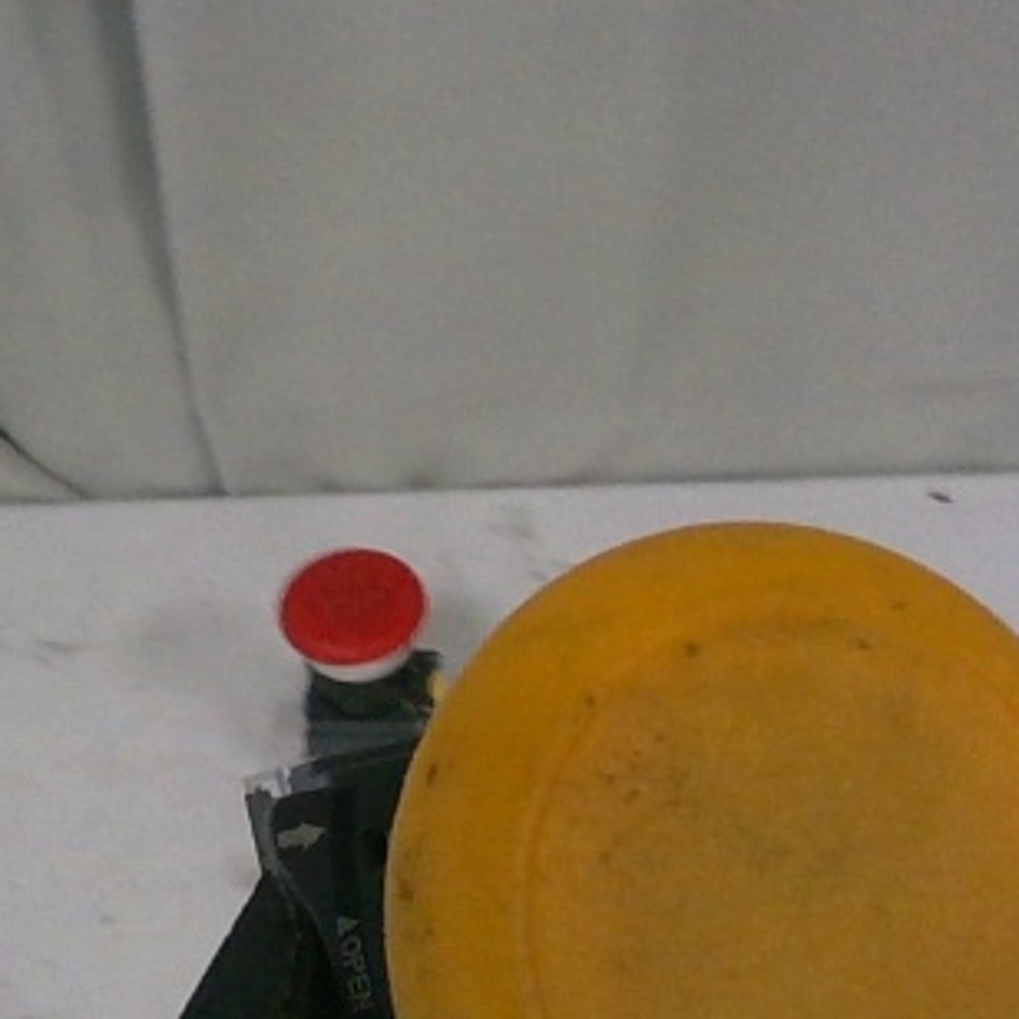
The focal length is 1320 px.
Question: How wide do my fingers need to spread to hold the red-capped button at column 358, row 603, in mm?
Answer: Roughly 37 mm.

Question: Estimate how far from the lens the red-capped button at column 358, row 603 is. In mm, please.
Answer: Roughly 343 mm.

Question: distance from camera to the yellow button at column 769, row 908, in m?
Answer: Roughly 0.06 m.

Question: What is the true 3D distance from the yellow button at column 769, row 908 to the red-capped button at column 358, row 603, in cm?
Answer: Roughly 28 cm.

